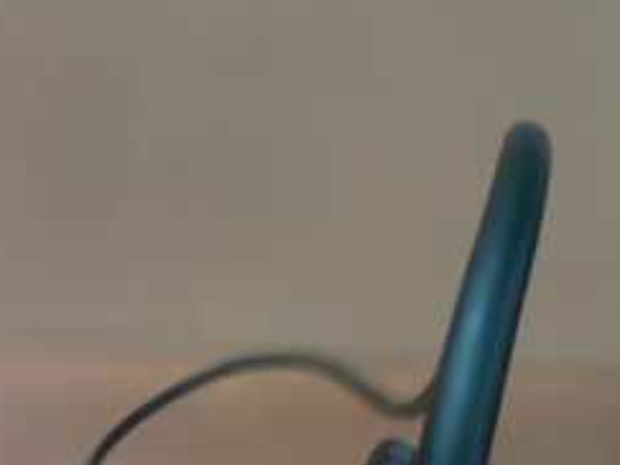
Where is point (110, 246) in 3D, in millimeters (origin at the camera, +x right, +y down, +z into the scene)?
(-141, 9, 627)

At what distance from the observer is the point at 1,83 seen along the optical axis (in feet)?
1.816

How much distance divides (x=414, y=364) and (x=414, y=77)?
0.877 ft

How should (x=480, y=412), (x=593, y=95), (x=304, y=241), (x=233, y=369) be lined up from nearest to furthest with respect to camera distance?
1. (x=480, y=412)
2. (x=593, y=95)
3. (x=304, y=241)
4. (x=233, y=369)

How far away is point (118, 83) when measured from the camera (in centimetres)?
56.0

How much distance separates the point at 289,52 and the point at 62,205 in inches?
7.58

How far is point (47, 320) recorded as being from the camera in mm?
657

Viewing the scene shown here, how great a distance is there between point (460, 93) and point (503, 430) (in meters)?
0.284

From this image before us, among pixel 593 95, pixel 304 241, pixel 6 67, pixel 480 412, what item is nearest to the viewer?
pixel 480 412

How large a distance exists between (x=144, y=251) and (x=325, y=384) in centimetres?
18.2

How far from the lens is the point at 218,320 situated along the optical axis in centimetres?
67.4

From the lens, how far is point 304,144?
0.595 m

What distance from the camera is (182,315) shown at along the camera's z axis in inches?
26.29

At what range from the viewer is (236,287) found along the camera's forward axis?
65.9cm

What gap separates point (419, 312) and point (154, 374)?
0.215 m

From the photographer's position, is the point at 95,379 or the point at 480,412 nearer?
the point at 480,412

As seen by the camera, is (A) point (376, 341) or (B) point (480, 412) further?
(A) point (376, 341)

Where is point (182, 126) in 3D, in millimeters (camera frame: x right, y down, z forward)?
(-84, -73, 580)

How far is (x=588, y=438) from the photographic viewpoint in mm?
680

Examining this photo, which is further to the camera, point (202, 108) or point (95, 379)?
point (95, 379)

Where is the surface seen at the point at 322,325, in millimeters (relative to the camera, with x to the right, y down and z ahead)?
(13, 76, 688)

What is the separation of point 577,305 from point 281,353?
0.259m

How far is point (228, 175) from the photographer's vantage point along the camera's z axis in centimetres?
60.4
